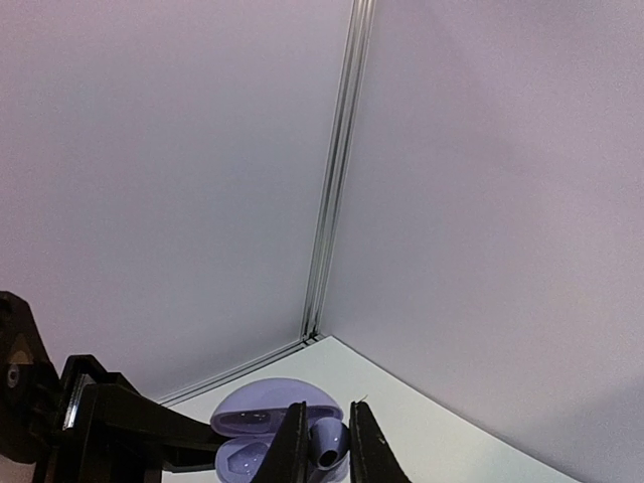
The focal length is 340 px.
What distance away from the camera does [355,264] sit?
727mm

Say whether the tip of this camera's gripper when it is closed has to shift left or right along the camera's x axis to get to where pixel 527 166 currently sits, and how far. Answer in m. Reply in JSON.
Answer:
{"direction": "right", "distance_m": 0.312}

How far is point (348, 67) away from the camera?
632mm

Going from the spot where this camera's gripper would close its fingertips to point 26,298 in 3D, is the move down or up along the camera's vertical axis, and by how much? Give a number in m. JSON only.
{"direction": "down", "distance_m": 0.028}

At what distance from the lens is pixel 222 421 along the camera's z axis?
0.107m

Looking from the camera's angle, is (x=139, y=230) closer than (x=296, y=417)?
No

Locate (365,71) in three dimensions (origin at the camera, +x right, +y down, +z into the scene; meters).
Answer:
(0.085, -0.338, 0.629)

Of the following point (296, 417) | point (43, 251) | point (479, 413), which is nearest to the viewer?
point (296, 417)

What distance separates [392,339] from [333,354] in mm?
143

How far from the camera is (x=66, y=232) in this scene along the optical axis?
14.78 inches

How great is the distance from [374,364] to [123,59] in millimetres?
734

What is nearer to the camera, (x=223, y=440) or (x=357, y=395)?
(x=223, y=440)

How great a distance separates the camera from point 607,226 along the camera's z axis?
1.249ft

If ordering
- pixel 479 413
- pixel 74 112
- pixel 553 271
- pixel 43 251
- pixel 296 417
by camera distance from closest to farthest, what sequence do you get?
1. pixel 296 417
2. pixel 74 112
3. pixel 43 251
4. pixel 553 271
5. pixel 479 413

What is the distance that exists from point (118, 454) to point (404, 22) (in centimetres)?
71.0

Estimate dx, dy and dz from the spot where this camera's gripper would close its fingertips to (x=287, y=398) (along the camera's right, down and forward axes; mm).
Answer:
(-13, -1, 11)

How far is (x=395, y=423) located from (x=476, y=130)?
53.3cm

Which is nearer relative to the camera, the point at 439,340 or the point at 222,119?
the point at 222,119

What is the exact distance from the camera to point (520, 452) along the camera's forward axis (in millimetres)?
489

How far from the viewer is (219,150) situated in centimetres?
51.7

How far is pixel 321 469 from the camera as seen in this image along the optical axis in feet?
0.263

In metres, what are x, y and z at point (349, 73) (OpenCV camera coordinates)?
(0.052, -0.335, 0.635)

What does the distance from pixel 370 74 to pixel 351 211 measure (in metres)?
0.285

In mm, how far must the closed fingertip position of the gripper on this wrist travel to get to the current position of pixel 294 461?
31

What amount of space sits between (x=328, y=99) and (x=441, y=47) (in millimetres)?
242

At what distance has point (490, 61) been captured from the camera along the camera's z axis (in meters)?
0.458

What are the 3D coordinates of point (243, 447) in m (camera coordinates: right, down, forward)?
(-0.028, 0.073, 0.104)
